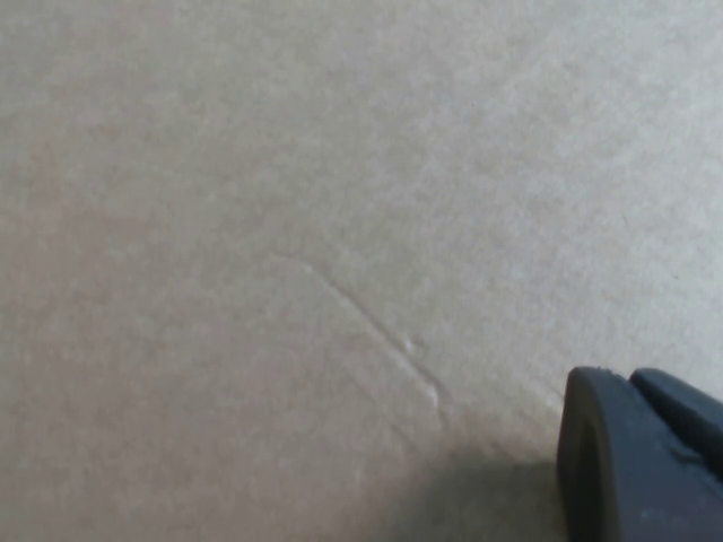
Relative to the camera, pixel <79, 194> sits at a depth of 0.14 m.
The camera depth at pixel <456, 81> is 0.16 m.
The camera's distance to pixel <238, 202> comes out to 0.14 m.
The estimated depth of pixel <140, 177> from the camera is 0.14 m.
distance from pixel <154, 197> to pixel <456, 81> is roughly 0.07 m
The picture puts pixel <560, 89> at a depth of 0.16 m.
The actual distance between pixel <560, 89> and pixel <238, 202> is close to 0.08 m.
